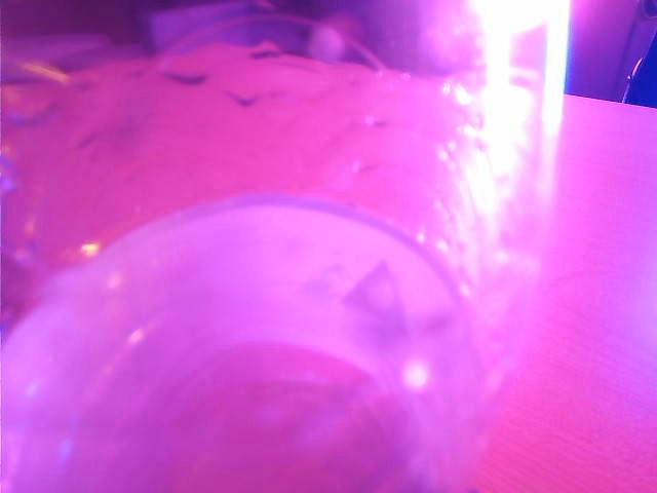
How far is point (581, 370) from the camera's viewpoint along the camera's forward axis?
0.22m

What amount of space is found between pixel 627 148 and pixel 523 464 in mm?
399

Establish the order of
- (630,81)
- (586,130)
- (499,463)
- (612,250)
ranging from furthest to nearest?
(630,81), (586,130), (612,250), (499,463)

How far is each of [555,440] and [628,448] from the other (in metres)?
0.03

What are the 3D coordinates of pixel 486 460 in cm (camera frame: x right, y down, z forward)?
(5.9, 8.4, 18.4)

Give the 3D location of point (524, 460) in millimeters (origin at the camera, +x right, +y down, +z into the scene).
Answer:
(74, 84, 183)

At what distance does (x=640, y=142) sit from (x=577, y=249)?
0.25 metres

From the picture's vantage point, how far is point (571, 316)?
0.25m

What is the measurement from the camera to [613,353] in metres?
0.23

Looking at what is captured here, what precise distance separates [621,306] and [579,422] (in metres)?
0.09

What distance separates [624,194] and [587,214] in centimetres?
5.6

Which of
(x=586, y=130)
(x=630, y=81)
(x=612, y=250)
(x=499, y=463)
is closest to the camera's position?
(x=499, y=463)

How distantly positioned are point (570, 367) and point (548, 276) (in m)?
0.07

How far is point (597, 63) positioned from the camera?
1.05 metres

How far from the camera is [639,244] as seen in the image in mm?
316

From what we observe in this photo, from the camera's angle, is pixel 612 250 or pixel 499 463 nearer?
pixel 499 463

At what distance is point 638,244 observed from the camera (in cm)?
31.6

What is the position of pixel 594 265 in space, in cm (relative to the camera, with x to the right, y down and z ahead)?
(16.4, 1.3, 29.5)

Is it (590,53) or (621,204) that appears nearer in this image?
(621,204)

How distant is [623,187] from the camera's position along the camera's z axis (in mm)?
391

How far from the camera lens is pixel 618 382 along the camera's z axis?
21.6 centimetres

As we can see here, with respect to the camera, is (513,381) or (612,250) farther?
(612,250)

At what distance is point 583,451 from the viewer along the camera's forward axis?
0.613 ft
